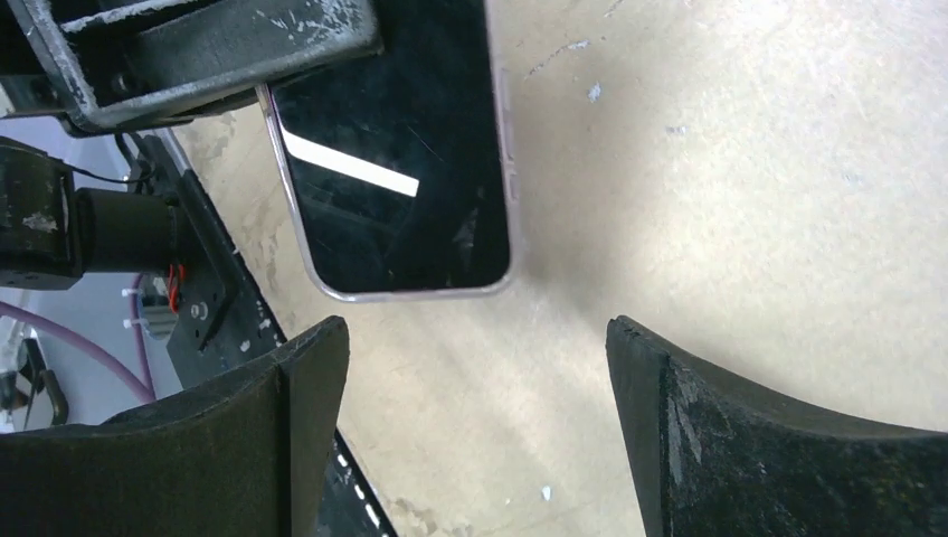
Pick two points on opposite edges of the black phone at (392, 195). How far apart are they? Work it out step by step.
Actual span ≈ 7.6 cm
Edges: (379, 54), (402, 297)
Apparent span = √((402 − 379)² + (297 − 54)²) = 244 px
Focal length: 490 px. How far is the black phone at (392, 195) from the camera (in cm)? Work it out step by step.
Distance from the camera = focal length × actual span / apparent span = 490 × 7.6 / 244 = 15.3 cm
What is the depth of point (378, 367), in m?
0.27
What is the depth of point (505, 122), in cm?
14.2
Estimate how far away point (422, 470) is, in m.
0.25
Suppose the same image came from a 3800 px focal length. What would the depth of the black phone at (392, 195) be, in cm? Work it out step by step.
Distance from the camera = focal length × actual span / apparent span = 3800 × 7.6 / 244 = 118.4 cm
